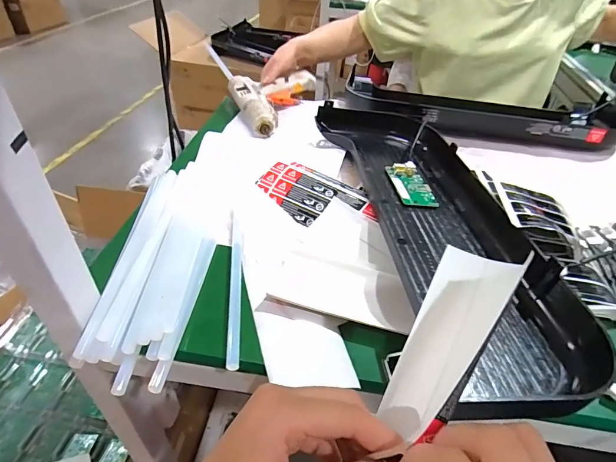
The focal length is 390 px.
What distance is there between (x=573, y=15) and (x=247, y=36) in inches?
68.51

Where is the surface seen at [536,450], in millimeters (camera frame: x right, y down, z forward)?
(98, 94, 167)

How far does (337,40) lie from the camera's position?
849 millimetres

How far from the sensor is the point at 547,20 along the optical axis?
2.672 ft

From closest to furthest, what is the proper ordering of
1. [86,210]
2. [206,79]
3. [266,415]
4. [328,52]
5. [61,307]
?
[266,415] < [61,307] < [328,52] < [86,210] < [206,79]

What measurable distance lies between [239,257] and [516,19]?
0.785 metres

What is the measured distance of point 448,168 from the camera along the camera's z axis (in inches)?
21.74

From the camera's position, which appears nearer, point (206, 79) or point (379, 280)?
point (379, 280)

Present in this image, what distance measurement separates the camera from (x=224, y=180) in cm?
54.4

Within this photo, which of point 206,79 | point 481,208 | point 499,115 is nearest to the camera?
point 481,208

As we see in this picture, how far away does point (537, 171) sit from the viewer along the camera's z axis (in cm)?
59.3

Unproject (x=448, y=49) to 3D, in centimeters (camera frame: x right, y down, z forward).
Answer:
(30.6, -39.5, 84.4)

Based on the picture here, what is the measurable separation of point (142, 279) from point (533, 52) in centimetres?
88.3

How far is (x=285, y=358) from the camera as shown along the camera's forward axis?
347 mm

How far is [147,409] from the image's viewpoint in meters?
0.514

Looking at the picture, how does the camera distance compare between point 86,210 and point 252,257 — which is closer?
point 252,257

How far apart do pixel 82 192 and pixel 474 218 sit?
105.4 centimetres

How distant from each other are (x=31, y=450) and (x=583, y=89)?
1488mm

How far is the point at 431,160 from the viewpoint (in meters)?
0.588

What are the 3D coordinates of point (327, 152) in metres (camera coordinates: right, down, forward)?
(0.031, -0.126, 0.620)

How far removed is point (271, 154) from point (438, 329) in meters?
0.430

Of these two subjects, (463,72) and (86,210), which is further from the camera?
(86,210)

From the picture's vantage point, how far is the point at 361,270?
424 millimetres
